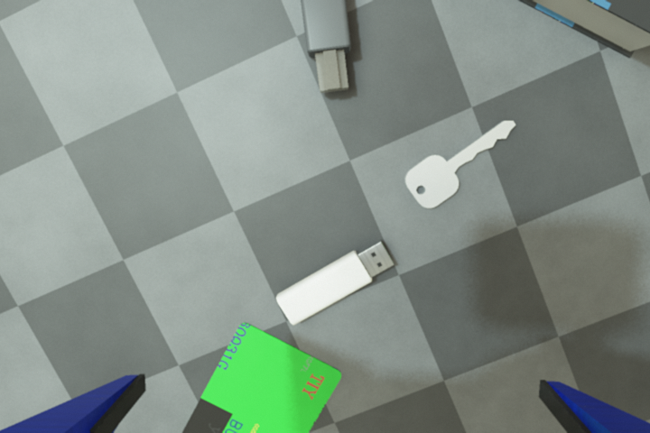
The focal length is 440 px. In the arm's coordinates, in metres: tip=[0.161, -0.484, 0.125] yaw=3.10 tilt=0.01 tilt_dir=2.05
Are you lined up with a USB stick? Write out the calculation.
USB stick: pixel (333, 282)
Where the gripper would land: (339, 287)
Error right in the image ≈ -0.003 m
Error up in the image ≈ 0.003 m
Image right, in the arm's axes = (cos(yaw), sin(yaw)) = (cos(3.10), sin(3.10)) = (-0.999, 0.042)
Image up, in the arm's axes = (-sin(yaw), cos(yaw)) = (-0.042, -0.999)
Move = error right × image right + error up × image up = -0.003 × (-0.999, 0.042) + 0.003 × (-0.042, -0.999) = (0.003, -0.003) m
New position = tip + move = (0.161, -0.484) + (0.003, -0.003) = (0.164, -0.487) m
Length of the move = √(0.003² + (-0.003)²) = 0.004 m
Lined up (within 0.02 m)? 0.004 < 0.02, so yes
